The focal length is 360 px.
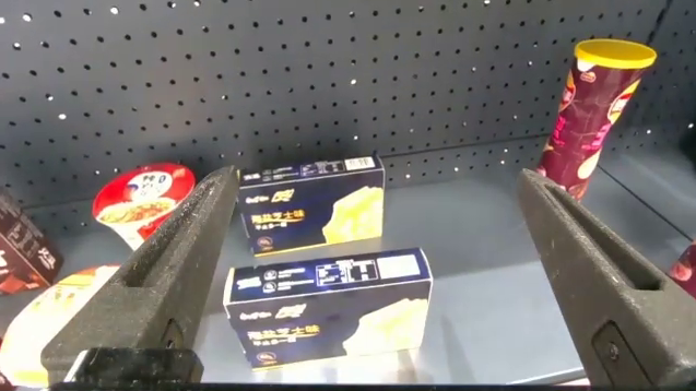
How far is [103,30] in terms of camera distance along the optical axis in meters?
0.34

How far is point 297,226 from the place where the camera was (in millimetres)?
417

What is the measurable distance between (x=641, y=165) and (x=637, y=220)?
0.15 metres

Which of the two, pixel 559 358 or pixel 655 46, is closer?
pixel 559 358

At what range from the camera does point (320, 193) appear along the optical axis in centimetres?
39.5

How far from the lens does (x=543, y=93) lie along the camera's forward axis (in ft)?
1.57

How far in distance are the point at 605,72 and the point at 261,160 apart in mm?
385

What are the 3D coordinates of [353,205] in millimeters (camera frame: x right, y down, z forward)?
(7, 12, 414)

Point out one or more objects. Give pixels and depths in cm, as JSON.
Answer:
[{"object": "chips can", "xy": [594, 109], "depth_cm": 37.6}]

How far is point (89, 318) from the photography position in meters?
0.06

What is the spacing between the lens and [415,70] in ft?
1.40

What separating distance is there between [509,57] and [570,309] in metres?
0.43

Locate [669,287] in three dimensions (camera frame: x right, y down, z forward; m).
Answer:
(0.062, 0.018, 0.069)

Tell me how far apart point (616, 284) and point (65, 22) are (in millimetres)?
438

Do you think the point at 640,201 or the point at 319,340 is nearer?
the point at 319,340

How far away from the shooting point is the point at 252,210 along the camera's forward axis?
389mm

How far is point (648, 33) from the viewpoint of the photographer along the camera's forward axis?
454mm
